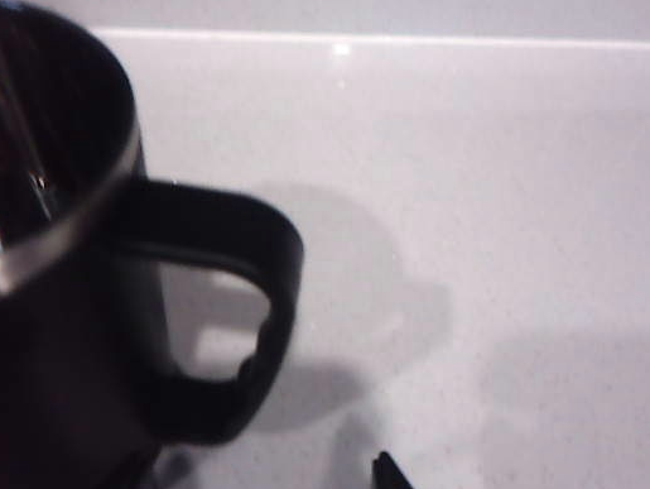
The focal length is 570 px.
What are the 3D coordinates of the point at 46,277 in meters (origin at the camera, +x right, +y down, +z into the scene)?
(-0.041, 0.005, 0.084)

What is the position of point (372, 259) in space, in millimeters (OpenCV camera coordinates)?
(20, 6, 234)

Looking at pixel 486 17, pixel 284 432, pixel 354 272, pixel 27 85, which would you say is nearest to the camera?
pixel 27 85

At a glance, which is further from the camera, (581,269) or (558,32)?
(558,32)

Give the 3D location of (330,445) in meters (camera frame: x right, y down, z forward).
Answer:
(0.002, 0.063, 0.179)

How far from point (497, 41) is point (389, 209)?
17.8 centimetres

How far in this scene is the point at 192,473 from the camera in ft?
0.553

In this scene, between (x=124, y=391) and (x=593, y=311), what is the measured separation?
18.4cm

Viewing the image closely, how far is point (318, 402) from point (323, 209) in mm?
91

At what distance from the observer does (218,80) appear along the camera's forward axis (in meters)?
0.306

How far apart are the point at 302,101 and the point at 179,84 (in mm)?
64

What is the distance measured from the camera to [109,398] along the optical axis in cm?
11.7

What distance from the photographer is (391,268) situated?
0.232 metres

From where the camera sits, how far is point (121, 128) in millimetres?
104

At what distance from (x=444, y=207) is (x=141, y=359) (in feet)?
0.568

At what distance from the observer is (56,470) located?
0.121 m

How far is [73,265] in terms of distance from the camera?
0.284ft

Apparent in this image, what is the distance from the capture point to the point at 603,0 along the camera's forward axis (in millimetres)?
360

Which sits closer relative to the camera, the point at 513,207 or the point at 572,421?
the point at 572,421

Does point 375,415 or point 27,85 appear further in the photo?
point 375,415

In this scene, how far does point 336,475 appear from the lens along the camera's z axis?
6.82 inches

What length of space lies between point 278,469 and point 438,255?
0.363ft

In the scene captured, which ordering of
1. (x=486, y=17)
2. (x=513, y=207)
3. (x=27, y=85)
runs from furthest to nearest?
1. (x=486, y=17)
2. (x=513, y=207)
3. (x=27, y=85)
